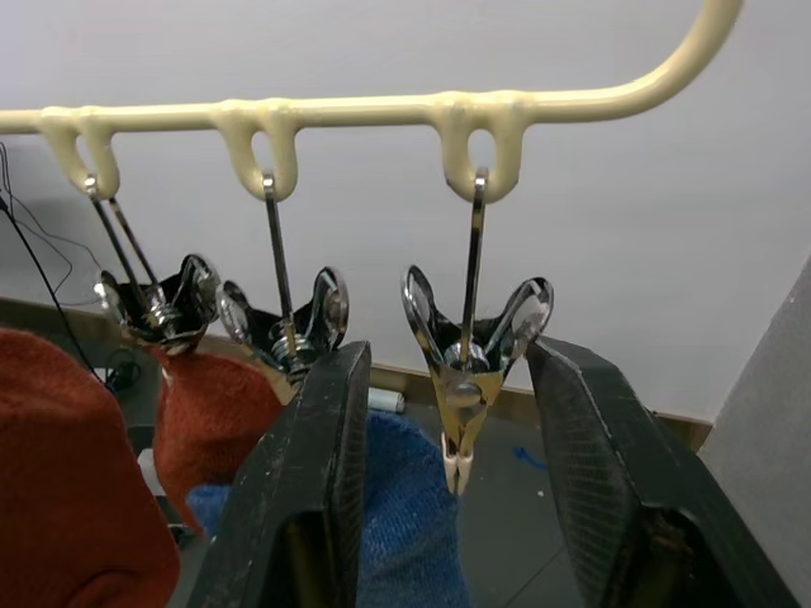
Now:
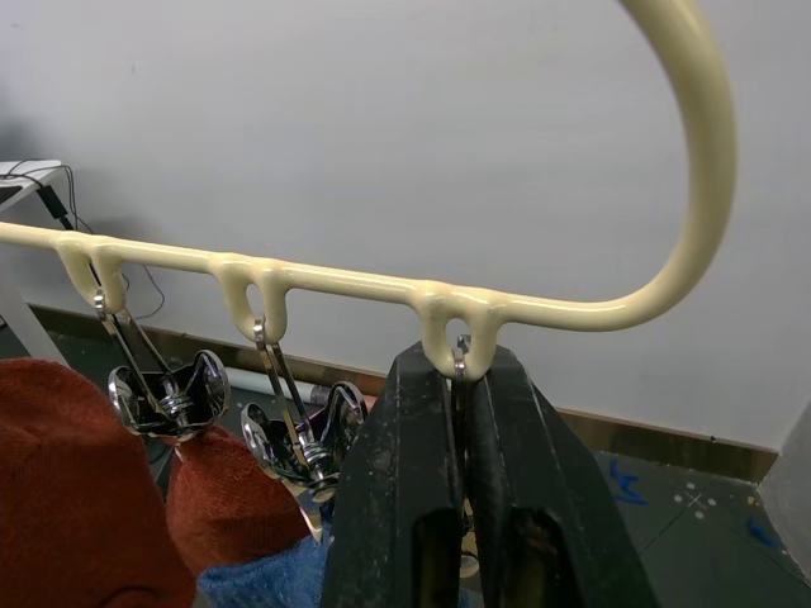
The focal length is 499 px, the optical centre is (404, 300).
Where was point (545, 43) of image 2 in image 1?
[495, 27]
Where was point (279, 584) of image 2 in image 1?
moved
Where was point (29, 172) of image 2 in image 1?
out of view
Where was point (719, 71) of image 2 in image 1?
out of view
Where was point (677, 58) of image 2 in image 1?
out of view
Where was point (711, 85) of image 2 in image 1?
out of view
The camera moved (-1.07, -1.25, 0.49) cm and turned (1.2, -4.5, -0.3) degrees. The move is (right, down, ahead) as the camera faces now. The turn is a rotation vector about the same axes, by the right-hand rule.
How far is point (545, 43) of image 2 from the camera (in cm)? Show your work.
Same point in image 1: (495, 27)
Lens distortion: small
Without the rotation = (495, 27) rotated by (-1.2, 4.5, 0.3) degrees = (536, 36)
Parallax in x = 536 - 545 = -9 px, too small to triangulate
Depth ~ 68.2 cm
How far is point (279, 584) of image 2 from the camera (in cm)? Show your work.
Same point in image 1: it moved, so can't triangulate
Depth ~ 11.6 cm
